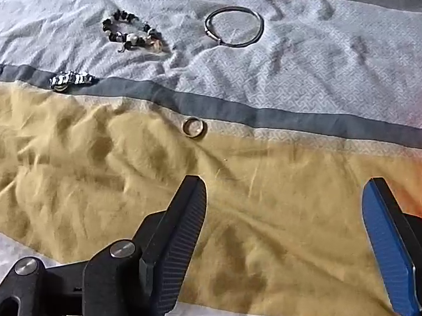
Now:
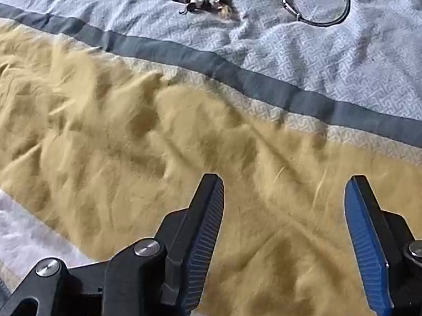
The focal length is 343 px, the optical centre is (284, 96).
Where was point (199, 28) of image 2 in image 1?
[136, 63]
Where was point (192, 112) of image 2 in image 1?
[139, 133]
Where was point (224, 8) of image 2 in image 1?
[156, 43]
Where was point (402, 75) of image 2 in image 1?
[312, 79]
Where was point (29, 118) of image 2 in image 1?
[0, 160]
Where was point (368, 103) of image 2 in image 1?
[285, 106]
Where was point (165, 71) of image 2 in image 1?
[112, 102]
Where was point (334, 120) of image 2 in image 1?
[258, 123]
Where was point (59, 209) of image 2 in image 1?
[40, 232]
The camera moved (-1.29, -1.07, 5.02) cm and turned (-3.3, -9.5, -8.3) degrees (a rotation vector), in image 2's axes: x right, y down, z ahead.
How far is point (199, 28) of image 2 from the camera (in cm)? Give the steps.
Match in image 1: (136, 63)
Lens distortion: too large to triangulate
Depth by eye ≈ 31.3 cm
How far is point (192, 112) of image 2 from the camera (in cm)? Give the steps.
Match in image 1: (139, 133)
Lens distortion: too large to triangulate
Depth by eye ≈ 26.1 cm
